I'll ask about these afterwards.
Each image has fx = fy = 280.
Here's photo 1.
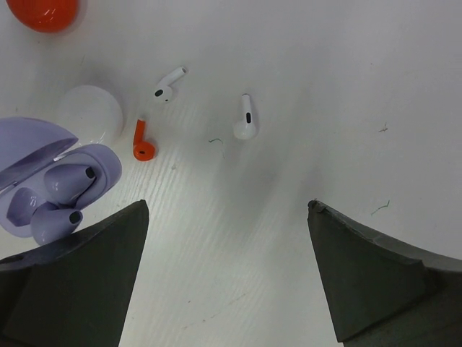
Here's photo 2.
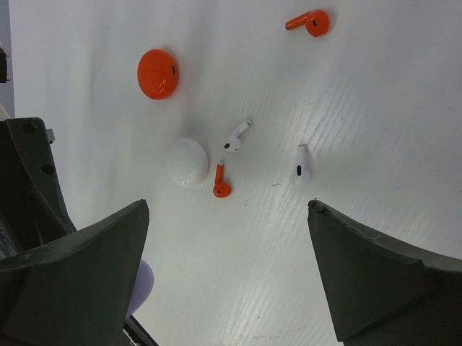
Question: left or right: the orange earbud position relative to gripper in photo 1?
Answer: Left

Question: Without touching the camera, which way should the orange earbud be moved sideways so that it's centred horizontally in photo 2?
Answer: Left

